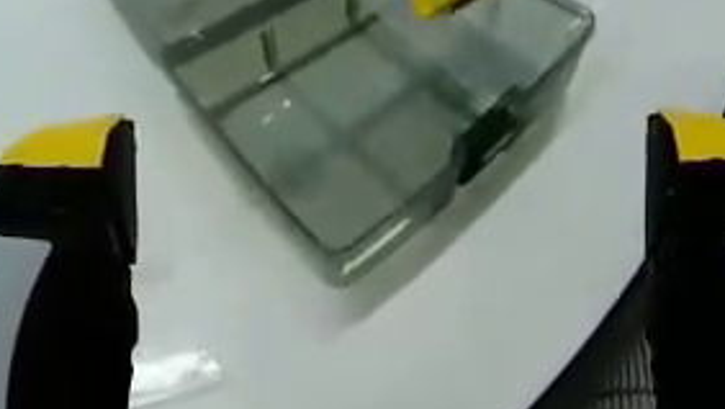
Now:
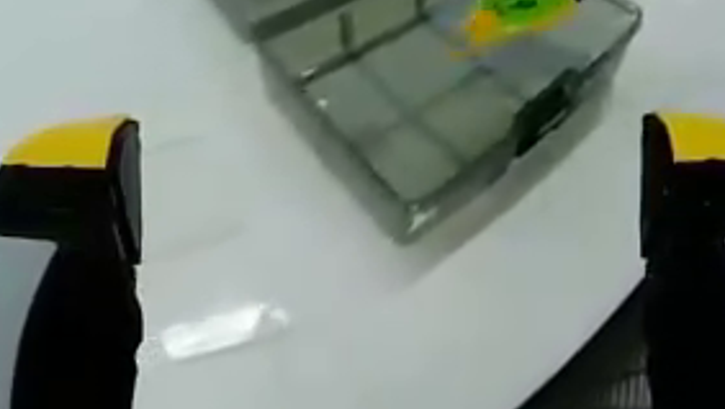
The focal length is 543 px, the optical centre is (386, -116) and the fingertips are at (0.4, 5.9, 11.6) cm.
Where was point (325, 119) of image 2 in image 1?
[240, 155]
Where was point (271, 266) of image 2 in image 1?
[205, 311]
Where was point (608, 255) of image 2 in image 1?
[567, 289]
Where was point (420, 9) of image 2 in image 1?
[352, 19]
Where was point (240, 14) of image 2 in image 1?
[155, 36]
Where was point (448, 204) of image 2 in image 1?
[386, 241]
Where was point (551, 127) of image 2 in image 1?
[497, 150]
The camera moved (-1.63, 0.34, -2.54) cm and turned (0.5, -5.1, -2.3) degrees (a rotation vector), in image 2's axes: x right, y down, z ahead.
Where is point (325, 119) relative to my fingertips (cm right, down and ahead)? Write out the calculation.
Match in image 1: (240, 155)
Lens distortion: too large to triangulate
Depth ≈ 19.7 cm
Right of the camera ≈ -2.4 cm
Down from the camera ≈ 9.2 cm
Offset = (right, down, depth) − fingertips = (-2.4, 9.2, 19.7) − (0.4, 5.9, 11.6) = (-2.8, 3.3, 8.1) cm
Is that point where the fingertips would close? no
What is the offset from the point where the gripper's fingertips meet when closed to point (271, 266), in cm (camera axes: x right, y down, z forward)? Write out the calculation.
Match in image 1: (205, 311)
Lens distortion: too large to triangulate
Depth ≈ 17.6 cm
Right of the camera ≈ -4.7 cm
Down from the camera ≈ 15.4 cm
Offset = (right, down, depth) − fingertips = (-4.7, 15.4, 17.6) − (0.4, 5.9, 11.6) = (-5.1, 9.5, 6.0) cm
Is that point where the fingertips would close? no
